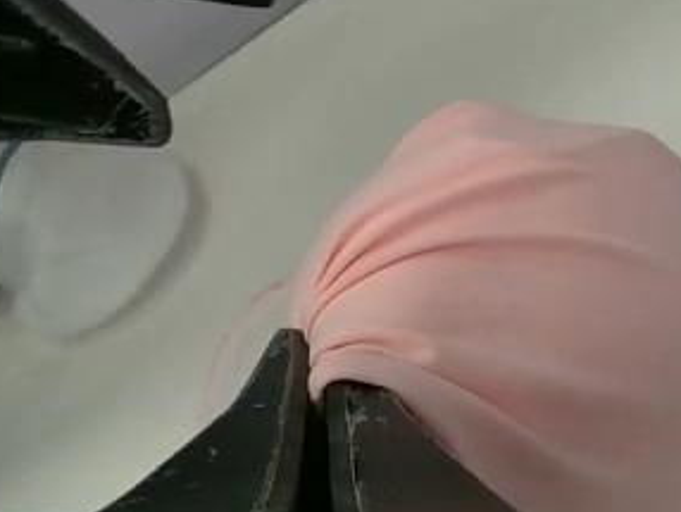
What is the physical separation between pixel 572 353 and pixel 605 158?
0.035m

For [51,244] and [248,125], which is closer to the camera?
[51,244]

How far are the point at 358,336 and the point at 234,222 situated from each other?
1.937 ft

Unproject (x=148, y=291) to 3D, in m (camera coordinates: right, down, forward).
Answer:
(-0.144, 0.026, 0.706)

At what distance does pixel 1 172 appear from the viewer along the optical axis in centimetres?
67.0

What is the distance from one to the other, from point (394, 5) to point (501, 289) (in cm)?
68.7

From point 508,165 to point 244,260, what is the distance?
21.67 inches

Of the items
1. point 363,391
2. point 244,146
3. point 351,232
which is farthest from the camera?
point 244,146

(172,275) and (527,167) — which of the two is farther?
(172,275)

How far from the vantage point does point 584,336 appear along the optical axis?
0.141 metres

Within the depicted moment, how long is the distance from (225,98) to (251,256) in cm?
18.3

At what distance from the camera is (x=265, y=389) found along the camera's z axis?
0.378 feet

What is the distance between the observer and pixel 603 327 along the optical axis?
0.468 feet

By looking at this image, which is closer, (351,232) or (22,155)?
(351,232)

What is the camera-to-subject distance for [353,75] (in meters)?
0.757

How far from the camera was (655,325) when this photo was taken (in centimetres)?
14.7

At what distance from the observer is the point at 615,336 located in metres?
0.143

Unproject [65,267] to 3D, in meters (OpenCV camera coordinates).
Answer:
(-0.200, 0.008, 0.679)

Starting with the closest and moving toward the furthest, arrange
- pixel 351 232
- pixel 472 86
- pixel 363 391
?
pixel 363 391 < pixel 351 232 < pixel 472 86

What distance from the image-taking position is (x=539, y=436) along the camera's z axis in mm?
133

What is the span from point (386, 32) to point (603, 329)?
26.02 inches

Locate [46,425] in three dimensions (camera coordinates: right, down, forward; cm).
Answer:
(-21.1, 12.1, 67.2)

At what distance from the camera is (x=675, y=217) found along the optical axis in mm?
156
